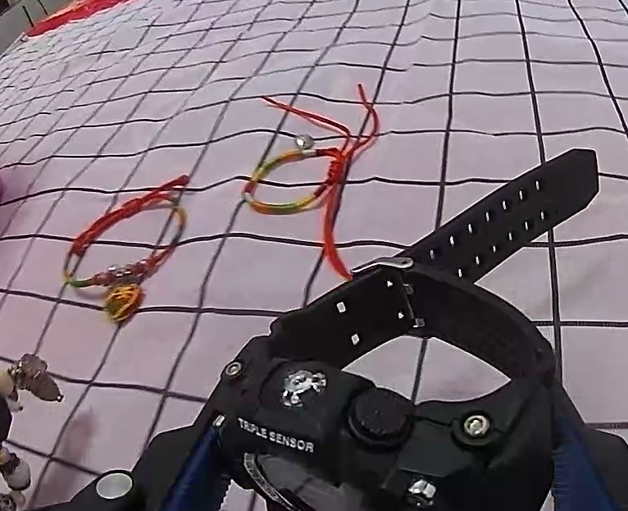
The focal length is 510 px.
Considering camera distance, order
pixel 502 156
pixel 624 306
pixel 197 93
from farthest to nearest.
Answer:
pixel 197 93, pixel 502 156, pixel 624 306

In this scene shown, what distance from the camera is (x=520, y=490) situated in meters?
0.079

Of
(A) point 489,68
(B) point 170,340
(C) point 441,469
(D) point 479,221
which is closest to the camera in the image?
(C) point 441,469

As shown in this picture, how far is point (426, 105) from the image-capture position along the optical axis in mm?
269

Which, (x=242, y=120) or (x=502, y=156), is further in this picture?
(x=242, y=120)

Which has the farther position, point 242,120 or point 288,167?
point 242,120

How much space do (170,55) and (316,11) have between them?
0.136m

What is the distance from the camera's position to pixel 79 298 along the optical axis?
0.237 meters

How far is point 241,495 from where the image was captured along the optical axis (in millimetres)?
151

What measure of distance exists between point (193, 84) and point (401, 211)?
224 millimetres

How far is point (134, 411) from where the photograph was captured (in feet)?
0.602

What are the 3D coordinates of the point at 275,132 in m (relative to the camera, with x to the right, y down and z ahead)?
(-0.023, -0.070, 0.282)

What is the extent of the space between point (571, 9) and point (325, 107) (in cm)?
22.4

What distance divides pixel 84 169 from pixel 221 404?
10.81 inches

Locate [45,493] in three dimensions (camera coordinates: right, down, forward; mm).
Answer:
(-112, 93, 167)

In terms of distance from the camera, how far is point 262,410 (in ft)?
0.305

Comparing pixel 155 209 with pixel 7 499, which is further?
pixel 155 209

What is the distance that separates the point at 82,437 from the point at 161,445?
4.61 inches

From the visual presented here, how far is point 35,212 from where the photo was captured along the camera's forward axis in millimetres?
301

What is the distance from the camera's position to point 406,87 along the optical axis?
0.947ft

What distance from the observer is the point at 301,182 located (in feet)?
0.809

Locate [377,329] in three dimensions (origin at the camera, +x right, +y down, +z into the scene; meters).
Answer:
(0.016, 0.018, 0.124)

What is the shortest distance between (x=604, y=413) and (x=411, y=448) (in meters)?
0.093
